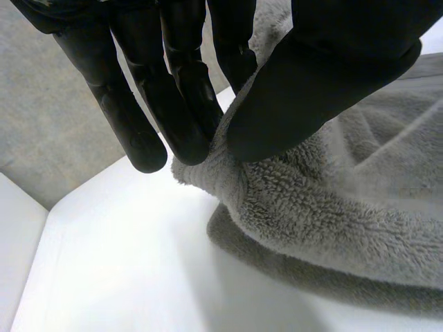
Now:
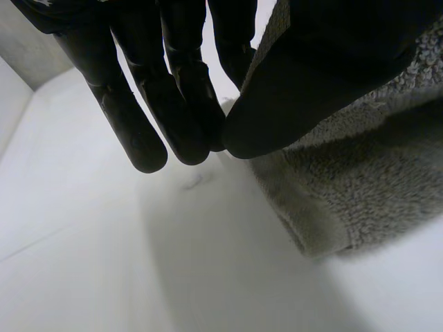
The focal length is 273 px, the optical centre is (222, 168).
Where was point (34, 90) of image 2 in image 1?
[49, 210]
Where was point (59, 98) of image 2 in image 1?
[71, 226]
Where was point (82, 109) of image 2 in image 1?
[94, 246]
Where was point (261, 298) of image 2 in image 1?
out of view
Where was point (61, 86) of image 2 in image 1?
[73, 209]
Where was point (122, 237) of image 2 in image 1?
out of view
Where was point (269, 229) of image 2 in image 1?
out of view
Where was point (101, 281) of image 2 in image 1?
out of view
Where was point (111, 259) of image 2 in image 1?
out of view
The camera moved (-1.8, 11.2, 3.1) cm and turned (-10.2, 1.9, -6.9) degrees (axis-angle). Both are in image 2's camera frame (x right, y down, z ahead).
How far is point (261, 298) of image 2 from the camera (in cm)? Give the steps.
Match in image 1: out of view, so can't triangulate
Depth ≈ 13.5 cm
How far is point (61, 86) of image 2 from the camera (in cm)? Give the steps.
Match in image 1: (73, 209)
Lens distortion: small
Without the rotation = (73, 209) rotated by (10.2, -1.9, 6.9) degrees = (61, 142)
Disparity in y = 142 - 86 = 56 px
Pixels from centre = 142 - 168 = -26 px
Depth = (focal length × move down - pixels from centre × move ahead) / disparity = (273 × 11.2 - (-26) × 3.1) / 56 = (3057.6 - (-80.6)) / 56 = 3138.2 / 56 = 56.0 cm
